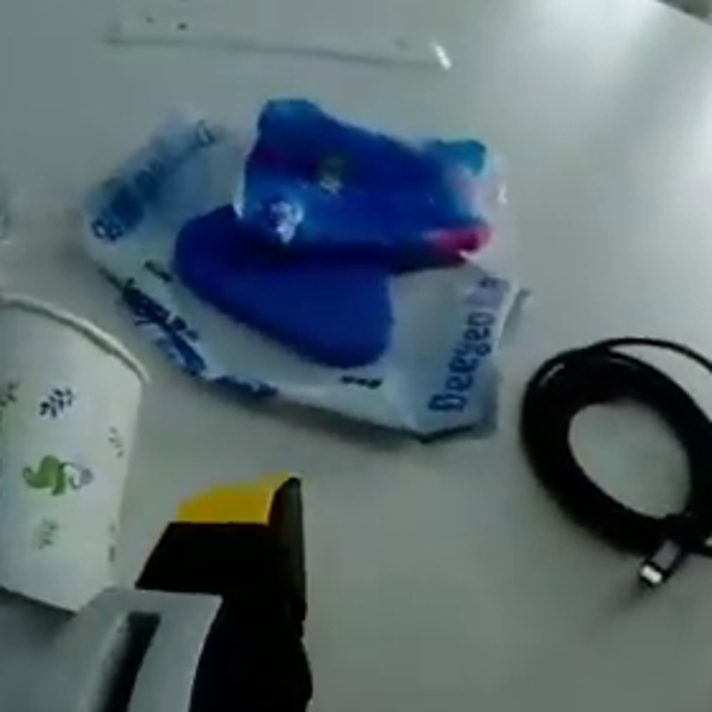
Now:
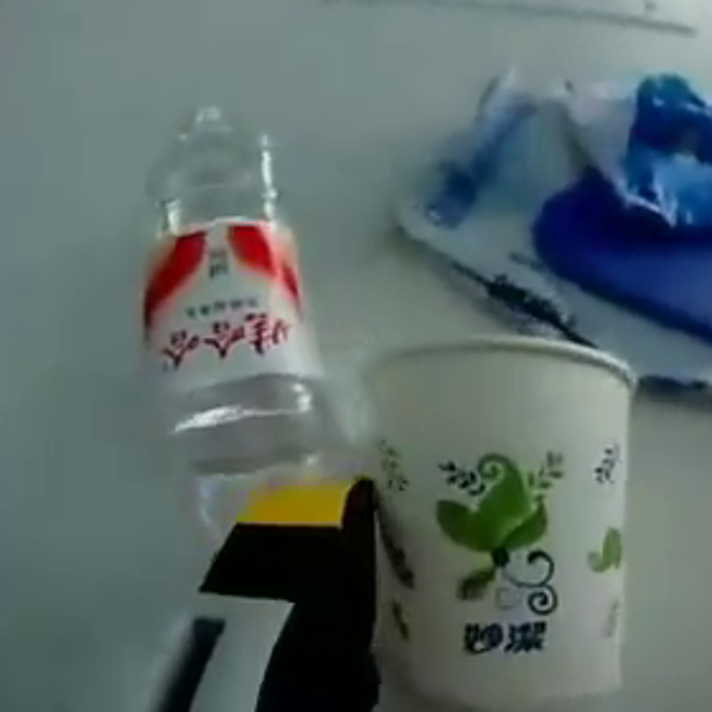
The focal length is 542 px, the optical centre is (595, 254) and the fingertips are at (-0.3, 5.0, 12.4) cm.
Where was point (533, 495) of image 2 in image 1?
out of view
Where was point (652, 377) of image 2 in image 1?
[226, 379]
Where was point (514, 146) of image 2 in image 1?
[189, 170]
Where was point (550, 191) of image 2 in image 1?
[203, 211]
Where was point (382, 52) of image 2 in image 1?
[128, 88]
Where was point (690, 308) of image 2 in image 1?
[292, 323]
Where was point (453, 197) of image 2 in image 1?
[118, 212]
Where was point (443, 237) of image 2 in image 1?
[101, 247]
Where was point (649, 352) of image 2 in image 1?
[237, 358]
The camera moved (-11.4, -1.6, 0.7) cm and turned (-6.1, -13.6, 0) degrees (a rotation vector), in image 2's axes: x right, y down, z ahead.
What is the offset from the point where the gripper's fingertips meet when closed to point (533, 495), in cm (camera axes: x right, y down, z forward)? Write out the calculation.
In image 1: out of view, so can't triangulate
Estimated depth ≈ 9.9 cm
Right of the camera ≈ -1.2 cm
Down from the camera ≈ 4.8 cm
Offset = (right, down, depth) - fingertips = (-1.2, 4.8, 9.9) - (-0.3, 5.0, 12.4) = (-0.9, -0.2, -2.5) cm
If I closed now, would that point be between the fingertips? maybe
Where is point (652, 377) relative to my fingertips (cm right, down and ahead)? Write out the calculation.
In image 1: (226, 379)
Lens distortion: too large to triangulate
Estimated depth ≈ 19.1 cm
Right of the camera = (x - centre x) × depth / focal length = (652 - 595) × 19.1 / 542 = 2.0 cm
Down from the camera = (y - centre y) × depth / focal length = (377 - 254) × 19.1 / 542 = 4.3 cm
Offset = (right, down, depth) - fingertips = (2.0, 4.3, 19.1) - (-0.3, 5.0, 12.4) = (2.3, -0.7, 6.7) cm
If I closed now, would that point be between the fingertips? no
